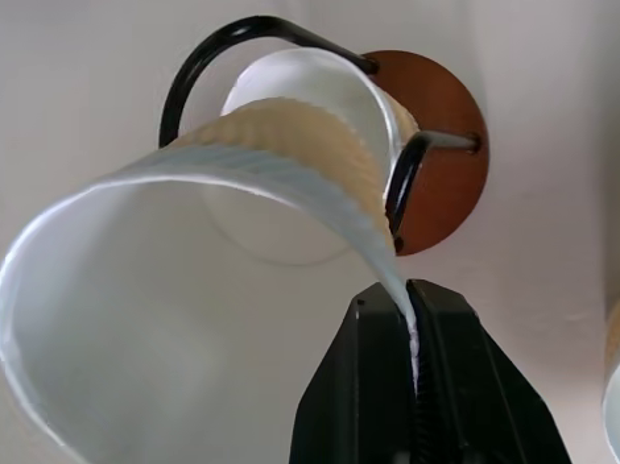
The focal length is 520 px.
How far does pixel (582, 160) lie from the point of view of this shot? 24.1 centimeters
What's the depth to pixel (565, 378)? 26.0 centimeters
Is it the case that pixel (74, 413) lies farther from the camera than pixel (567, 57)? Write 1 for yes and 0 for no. 0
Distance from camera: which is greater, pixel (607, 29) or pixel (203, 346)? Pixel (607, 29)
